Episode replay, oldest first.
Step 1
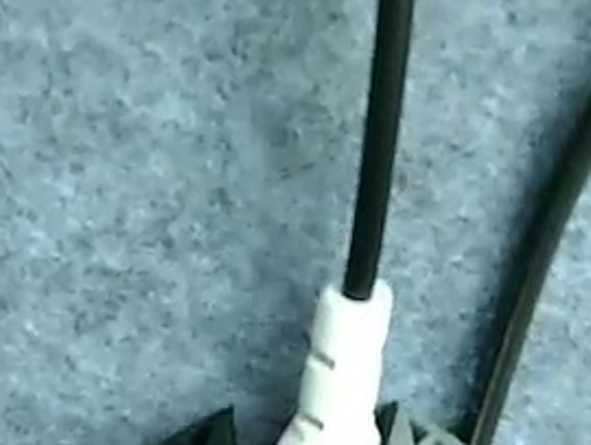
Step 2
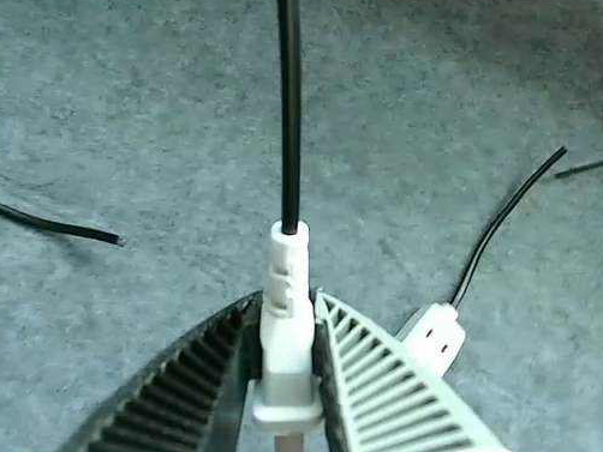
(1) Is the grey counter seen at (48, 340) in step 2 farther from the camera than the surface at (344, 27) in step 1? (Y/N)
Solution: Y
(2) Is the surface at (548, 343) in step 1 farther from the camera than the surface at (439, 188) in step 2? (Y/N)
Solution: N
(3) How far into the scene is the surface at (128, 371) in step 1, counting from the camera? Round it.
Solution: 5 inches
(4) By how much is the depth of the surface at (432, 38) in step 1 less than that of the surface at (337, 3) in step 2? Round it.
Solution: 10 inches
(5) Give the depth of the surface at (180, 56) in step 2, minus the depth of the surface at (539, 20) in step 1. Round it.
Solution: 9 inches
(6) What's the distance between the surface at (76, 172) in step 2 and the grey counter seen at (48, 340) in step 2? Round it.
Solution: 4 inches
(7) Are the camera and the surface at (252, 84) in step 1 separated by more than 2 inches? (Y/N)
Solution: Y
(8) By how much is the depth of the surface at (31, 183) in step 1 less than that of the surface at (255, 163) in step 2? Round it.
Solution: 8 inches
